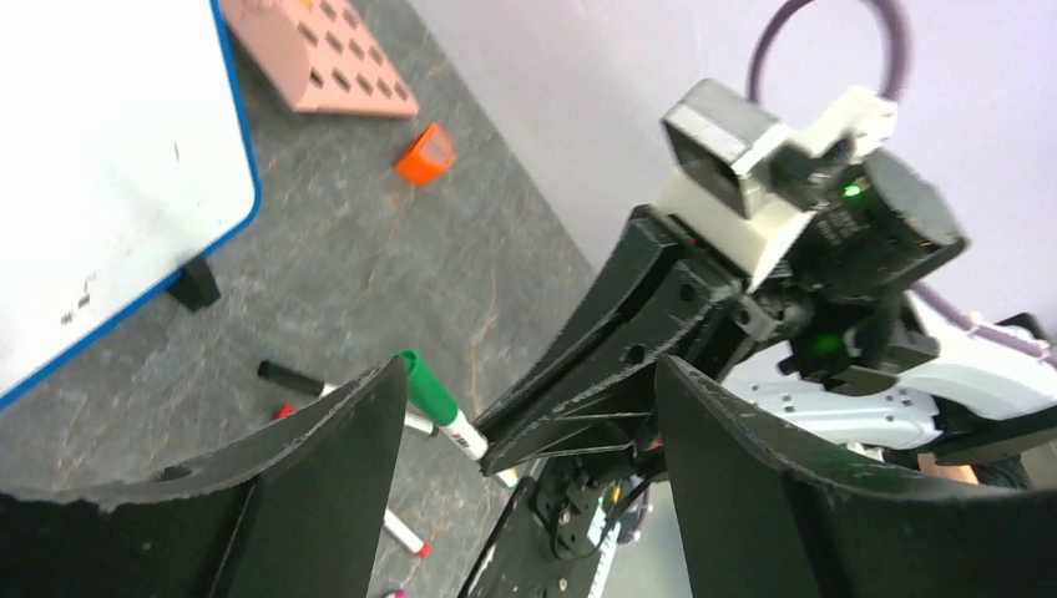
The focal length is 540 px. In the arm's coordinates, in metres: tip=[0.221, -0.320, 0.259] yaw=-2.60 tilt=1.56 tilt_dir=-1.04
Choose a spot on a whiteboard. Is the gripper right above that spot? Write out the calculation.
Whiteboard: pixel (130, 187)
Where the gripper would land: (203, 540)
Gap right in the picture ≈ -0.110 m
Gap up in the picture ≈ 0.130 m
Picture right, in the arm's axes = (cos(yaw), sin(yaw)) = (cos(-2.60), sin(-2.60)) = (-0.857, -0.516)
Picture up, in the arm's axes = (-sin(yaw), cos(yaw)) = (0.516, -0.857)
Move = gap right * picture right + gap up * picture up = -0.110 * (-0.857, -0.516) + 0.130 * (0.516, -0.857) = (0.161, -0.055) m
Goal = tip + move = (0.221, -0.320) + (0.161, -0.055) = (0.382, -0.375) m
Distance to move = sqrt(0.161^2 + (-0.055)^2) = 0.170 m
Lined up (within 0.02 m)? 0.170 >= 0.02, so no
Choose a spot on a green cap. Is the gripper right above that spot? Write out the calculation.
Green cap: pixel (428, 393)
Where the gripper would land: (203, 540)
Gap right in the picture ≈ -0.006 m, after correcting for the viewing angle (in raw pixels, the point is right of the landing spot)
Gap up in the picture ≈ 0.006 m
Picture right, in the arm's axes = (cos(yaw), sin(yaw)) = (cos(-2.60), sin(-2.60)) = (-0.857, -0.516)
Picture up, in the arm's axes = (-sin(yaw), cos(yaw)) = (0.516, -0.857)
Move = gap right * picture right + gap up * picture up = -0.006 * (-0.857, -0.516) + 0.006 * (0.516, -0.857) = (0.008, -0.002) m
Goal = tip + move = (0.221, -0.320) + (0.008, -0.002) = (0.229, -0.322) m
Distance to move = sqrt(0.008^2 + (-0.002)^2) = 0.008 m
Lined up (within 0.02 m)? 0.008 < 0.02, so yes
